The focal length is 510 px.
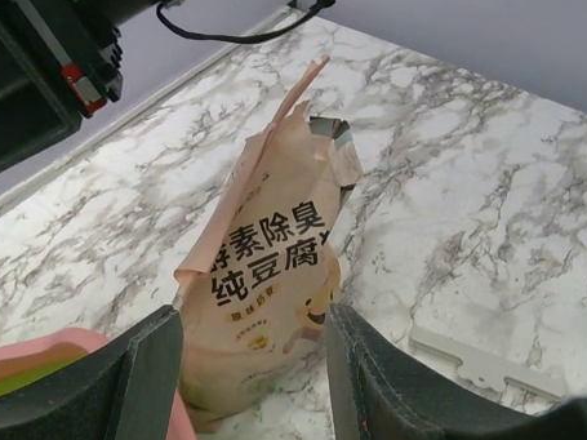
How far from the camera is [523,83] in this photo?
812 millimetres

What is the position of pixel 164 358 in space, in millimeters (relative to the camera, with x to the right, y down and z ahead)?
(-31, 34, 120)

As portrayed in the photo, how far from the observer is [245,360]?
406mm

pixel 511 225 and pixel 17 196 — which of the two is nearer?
pixel 511 225

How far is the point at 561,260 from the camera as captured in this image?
0.575 m

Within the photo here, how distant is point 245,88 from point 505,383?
1.876ft

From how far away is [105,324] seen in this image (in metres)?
0.550

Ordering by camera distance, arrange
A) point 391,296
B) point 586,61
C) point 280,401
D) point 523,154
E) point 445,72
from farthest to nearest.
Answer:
1. point 445,72
2. point 586,61
3. point 523,154
4. point 391,296
5. point 280,401

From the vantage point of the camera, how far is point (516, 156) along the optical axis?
68.6 cm

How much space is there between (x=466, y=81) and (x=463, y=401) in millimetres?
796

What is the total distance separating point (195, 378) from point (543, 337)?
0.351 m

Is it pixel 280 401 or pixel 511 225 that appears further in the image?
pixel 511 225

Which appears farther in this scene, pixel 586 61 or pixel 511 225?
pixel 586 61

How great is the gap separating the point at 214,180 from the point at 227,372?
33.2 cm

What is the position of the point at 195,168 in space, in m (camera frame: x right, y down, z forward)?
(-0.137, -0.071, 0.707)

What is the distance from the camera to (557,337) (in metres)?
0.514

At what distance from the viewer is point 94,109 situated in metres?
0.201

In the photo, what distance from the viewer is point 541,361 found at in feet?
1.634

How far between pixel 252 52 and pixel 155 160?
0.290 m

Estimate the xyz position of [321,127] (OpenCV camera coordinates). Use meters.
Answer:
(0.025, -0.083, 0.461)

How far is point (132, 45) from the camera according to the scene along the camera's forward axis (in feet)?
2.520

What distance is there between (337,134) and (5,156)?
30.0cm

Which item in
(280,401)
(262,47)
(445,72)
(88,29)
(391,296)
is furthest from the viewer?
(262,47)
